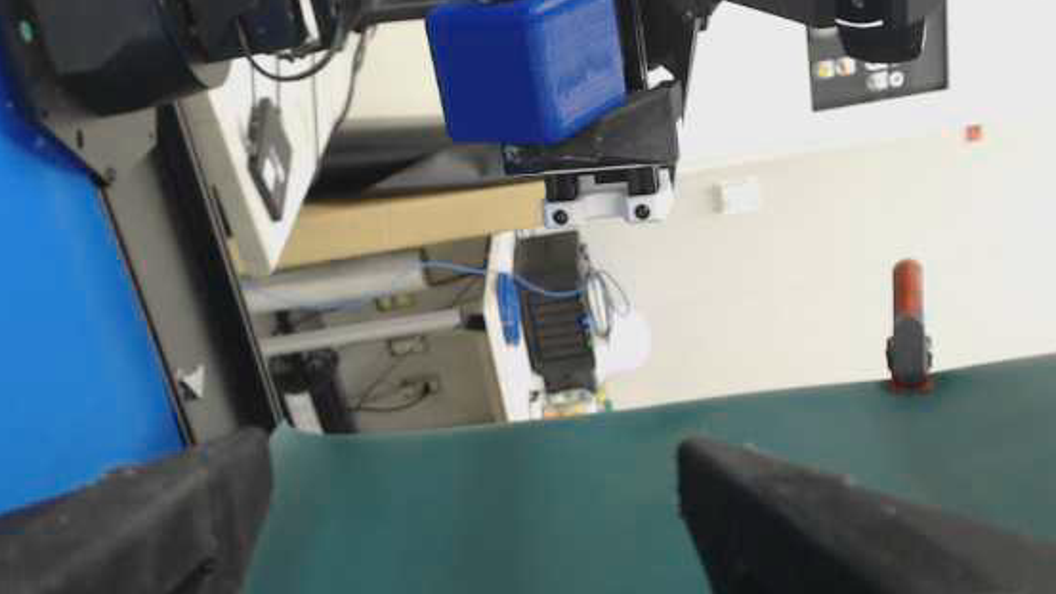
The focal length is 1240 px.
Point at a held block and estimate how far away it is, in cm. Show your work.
Pixel: (526, 56)
Edge pixels: (439, 86), (621, 46)
Size in pixels = √((621 − 439)² + (86 − 46)²) = 186 px
Real size ≈ 5.3 cm
Distance = focal length × real size / size in pixels = 1240 × 5.3 / 186 = 35.3 cm
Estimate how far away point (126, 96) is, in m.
0.72
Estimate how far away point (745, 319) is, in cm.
300.3
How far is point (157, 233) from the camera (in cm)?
83.7
